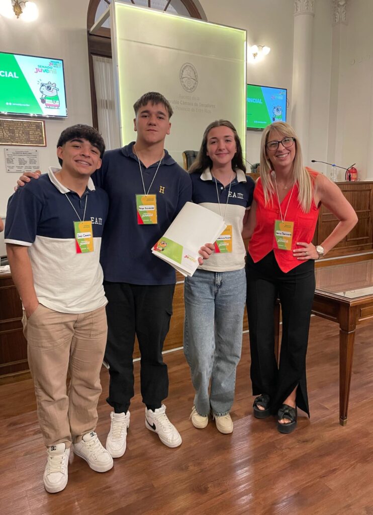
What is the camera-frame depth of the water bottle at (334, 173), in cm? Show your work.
Edge pixels: (334, 164), (333, 181)
Real span parallel to the image plane ≈ 28.7 cm
Span in pixels = sqrt((334 - 333)^2 + (181 - 164)^2) = 17 px
Focal length ≈ 370 px
Distance from the camera = focal length * real span / span in pixels = 370 * 28.7 / 17 = 624.6 cm
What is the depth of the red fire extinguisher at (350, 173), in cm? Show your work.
Edge pixels: (353, 163), (353, 181)
Real span parallel to the image plane ≈ 30.1 cm
Span in pixels = 181 - 163 = 18 px
Distance from the camera = focal length * real span / span in pixels = 370 * 30.1 / 18 = 618.7 cm
